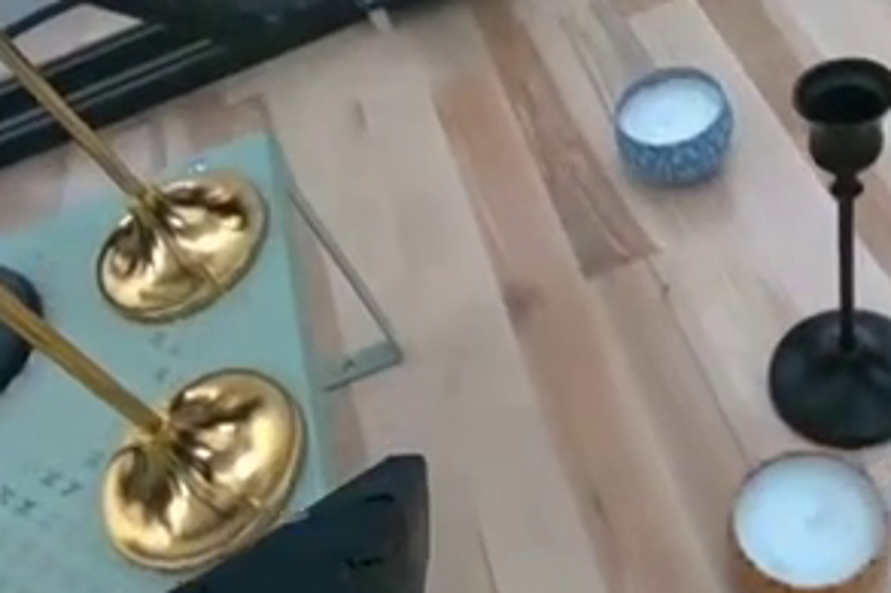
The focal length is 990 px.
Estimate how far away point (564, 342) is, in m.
0.486
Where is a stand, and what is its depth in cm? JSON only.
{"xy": [846, 369], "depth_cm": 42.3}
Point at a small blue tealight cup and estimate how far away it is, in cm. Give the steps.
Location: (676, 114)
Edge pixels: (615, 127), (731, 127)
Size in the image = 731 - 615 = 116 px
Actual size ≈ 6.0 cm
Depth = focal length * actual size / size in the image = 990 * 6.0 / 116 = 51.2 cm
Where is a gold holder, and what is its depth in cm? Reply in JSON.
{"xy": [202, 469], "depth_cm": 28.4}
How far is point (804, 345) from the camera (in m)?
0.440
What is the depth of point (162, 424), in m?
0.280
